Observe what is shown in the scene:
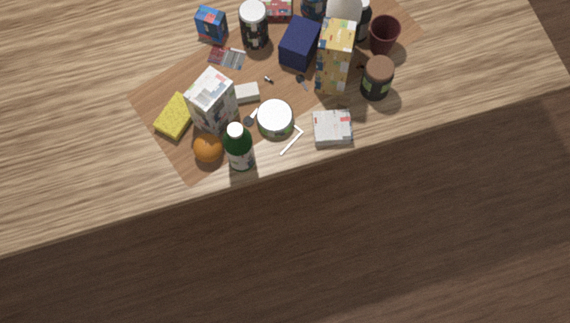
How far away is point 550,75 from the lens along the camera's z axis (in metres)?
1.342

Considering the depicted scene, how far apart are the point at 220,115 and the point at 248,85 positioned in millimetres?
125

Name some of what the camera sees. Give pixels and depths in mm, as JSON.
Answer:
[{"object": "bottle", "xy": [239, 147], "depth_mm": 1142}, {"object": "box", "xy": [299, 43], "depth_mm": 1284}]

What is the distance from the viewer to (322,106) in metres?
1.319

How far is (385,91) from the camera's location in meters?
1.278

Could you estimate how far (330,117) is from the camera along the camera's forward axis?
1.277 metres

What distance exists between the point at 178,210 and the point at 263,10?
35.11 inches

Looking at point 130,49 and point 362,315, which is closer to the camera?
point 130,49

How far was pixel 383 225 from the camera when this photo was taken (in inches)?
75.00

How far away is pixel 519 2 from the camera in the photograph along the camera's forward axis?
4.635 feet

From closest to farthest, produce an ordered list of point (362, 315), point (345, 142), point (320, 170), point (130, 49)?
point (345, 142) < point (130, 49) < point (362, 315) < point (320, 170)

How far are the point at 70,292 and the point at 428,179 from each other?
1255mm

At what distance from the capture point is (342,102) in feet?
4.249

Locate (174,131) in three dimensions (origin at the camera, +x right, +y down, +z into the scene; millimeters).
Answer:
(-249, -69, 1269)

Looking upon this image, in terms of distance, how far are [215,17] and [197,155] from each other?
0.333m

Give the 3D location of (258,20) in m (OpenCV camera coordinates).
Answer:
(-0.059, -0.315, 1.260)

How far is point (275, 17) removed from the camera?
1379mm

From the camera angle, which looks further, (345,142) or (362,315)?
(362,315)
